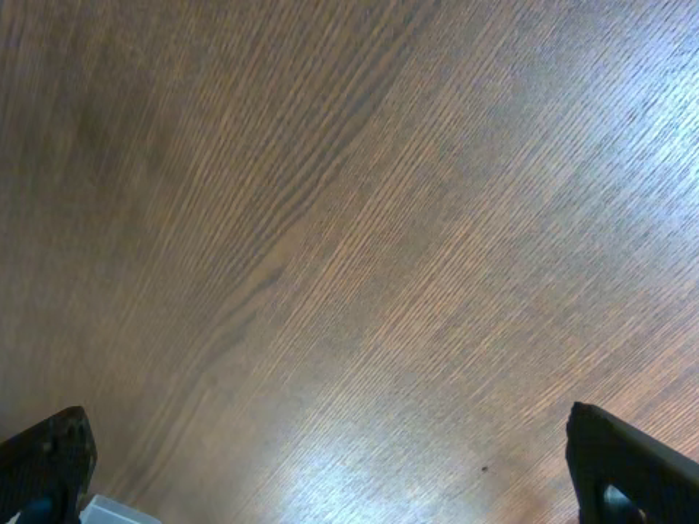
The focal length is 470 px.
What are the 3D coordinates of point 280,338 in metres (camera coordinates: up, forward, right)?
(-0.048, 0.297, -0.044)

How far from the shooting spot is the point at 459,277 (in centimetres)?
27.1

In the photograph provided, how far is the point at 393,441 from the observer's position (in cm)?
32.9

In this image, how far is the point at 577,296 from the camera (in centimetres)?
27.3

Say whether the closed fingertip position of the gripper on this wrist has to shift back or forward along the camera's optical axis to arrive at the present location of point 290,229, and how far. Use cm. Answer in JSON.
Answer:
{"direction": "forward", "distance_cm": 16.9}

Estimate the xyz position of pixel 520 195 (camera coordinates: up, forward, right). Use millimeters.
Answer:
(34, 249, 88)

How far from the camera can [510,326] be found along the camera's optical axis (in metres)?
0.284

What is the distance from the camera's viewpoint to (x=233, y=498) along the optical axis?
36.7 cm

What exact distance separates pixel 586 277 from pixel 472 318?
6.5 cm

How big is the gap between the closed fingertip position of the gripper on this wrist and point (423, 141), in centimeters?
17.8

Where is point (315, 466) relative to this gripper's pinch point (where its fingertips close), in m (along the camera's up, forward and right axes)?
(-0.116, 0.251, -0.019)

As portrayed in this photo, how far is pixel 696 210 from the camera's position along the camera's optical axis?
0.248 meters

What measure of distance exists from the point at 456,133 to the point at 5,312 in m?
0.307

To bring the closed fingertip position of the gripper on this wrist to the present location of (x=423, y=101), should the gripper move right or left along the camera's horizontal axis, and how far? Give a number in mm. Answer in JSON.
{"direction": "right", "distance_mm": 42}

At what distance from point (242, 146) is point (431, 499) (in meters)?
0.285

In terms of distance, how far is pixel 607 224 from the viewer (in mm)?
253

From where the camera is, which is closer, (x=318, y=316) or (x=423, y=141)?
(x=423, y=141)

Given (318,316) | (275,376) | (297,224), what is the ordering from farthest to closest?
(275,376)
(318,316)
(297,224)

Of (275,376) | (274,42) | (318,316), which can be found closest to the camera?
(274,42)

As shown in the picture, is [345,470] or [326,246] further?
[345,470]

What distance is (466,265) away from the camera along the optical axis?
268 mm

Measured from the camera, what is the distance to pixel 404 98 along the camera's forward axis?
0.756 ft

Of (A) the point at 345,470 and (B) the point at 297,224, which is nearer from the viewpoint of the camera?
(B) the point at 297,224

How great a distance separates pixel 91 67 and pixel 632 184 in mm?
279

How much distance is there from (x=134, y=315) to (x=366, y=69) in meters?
0.206

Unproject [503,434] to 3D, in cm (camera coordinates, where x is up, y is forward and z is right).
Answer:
(-11.5, 32.0, 10.1)

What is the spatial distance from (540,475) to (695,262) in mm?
173
